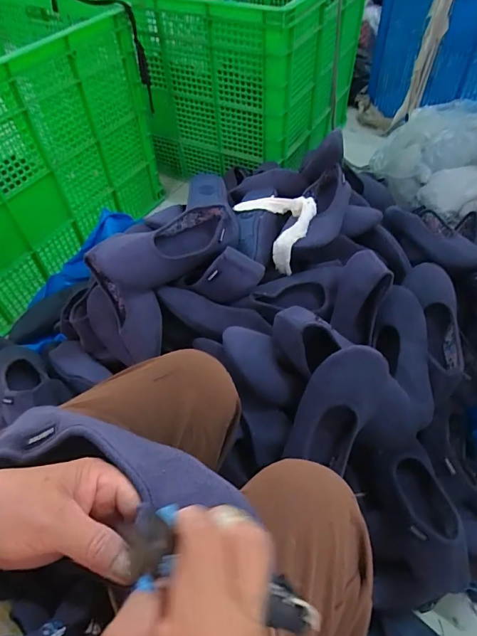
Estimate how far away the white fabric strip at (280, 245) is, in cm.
78.1
